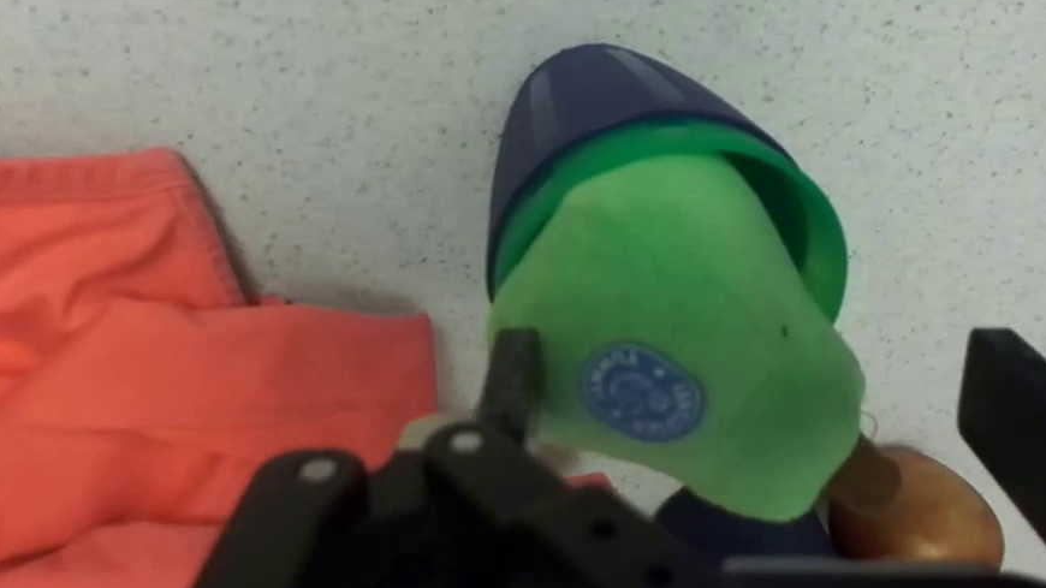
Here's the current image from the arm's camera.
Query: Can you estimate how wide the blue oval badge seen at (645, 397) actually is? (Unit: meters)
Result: approx. 0.024 m
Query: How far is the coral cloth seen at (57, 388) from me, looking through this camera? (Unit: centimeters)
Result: approx. 22.4 cm
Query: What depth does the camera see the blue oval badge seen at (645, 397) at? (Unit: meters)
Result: approx. 0.161 m
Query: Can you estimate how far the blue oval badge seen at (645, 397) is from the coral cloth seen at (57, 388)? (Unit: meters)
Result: approx. 0.158 m
